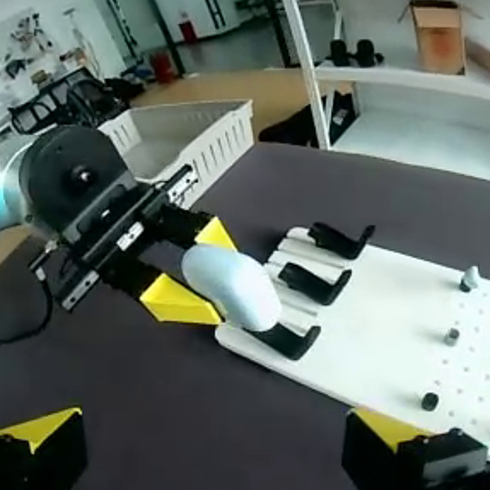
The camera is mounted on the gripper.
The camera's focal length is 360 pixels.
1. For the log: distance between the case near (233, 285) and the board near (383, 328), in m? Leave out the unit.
0.179
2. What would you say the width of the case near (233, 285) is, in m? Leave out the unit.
0.028
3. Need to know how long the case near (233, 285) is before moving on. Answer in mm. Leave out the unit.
56
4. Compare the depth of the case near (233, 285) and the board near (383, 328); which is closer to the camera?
case
